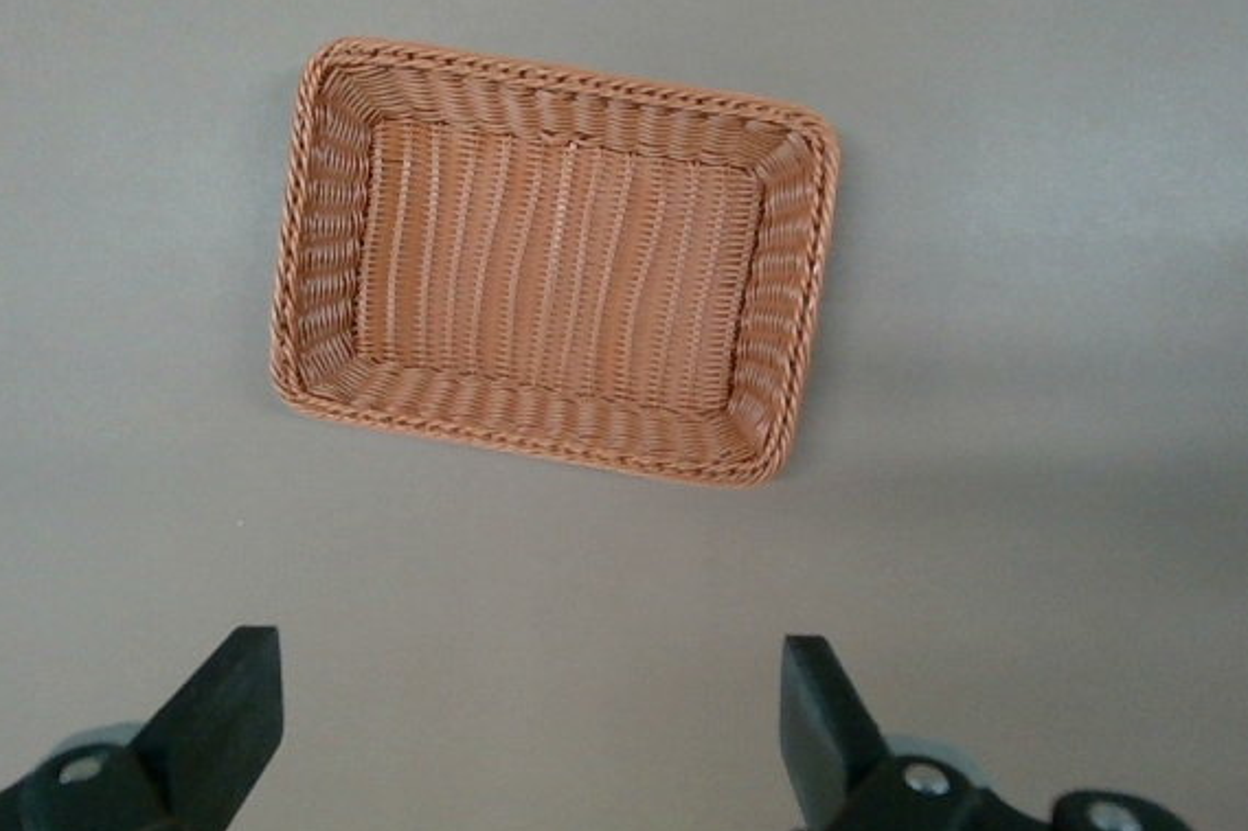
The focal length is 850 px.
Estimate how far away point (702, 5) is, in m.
0.576
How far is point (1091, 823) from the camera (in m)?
0.095
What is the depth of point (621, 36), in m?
0.580
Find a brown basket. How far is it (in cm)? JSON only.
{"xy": [551, 262], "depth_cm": 59.9}
